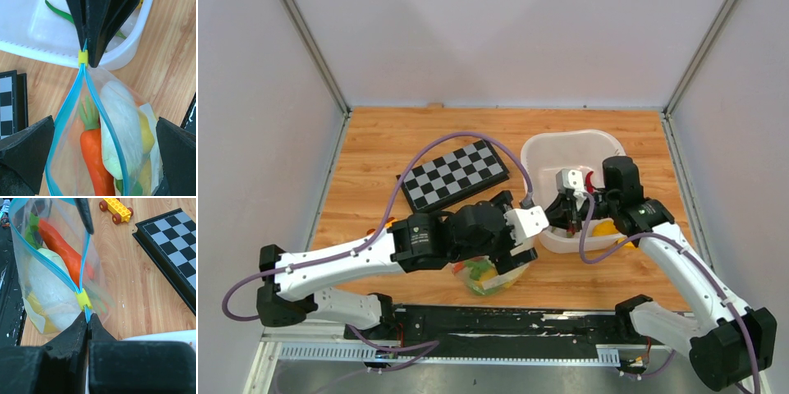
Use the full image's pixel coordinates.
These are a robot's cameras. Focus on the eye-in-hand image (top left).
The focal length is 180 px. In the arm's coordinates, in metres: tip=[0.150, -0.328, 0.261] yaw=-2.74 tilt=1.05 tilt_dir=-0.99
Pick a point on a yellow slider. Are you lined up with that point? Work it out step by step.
Yellow slider: at (82, 57)
Where the gripper would land, going straight down: (114, 121)
Error right in the picture ≈ -0.016 m
Error up in the picture ≈ 0.051 m
Picture right, in the arm's axes = (cos(yaw), sin(yaw)) = (cos(-2.74), sin(-2.74)) = (-0.920, -0.391)
Picture up, in the arm's axes = (-sin(yaw), cos(yaw)) = (0.391, -0.920)
Move = error right × picture right + error up × picture up = -0.016 × (-0.920, -0.391) + 0.051 × (0.391, -0.920) = (0.035, -0.041) m
New position = tip + move = (0.150, -0.328) + (0.035, -0.041) = (0.185, -0.369) m
Distance to move = √(0.035² + (-0.041)²) = 0.054 m
Lined up (within 0.02 m)? 0.054 ≥ 0.02, so no
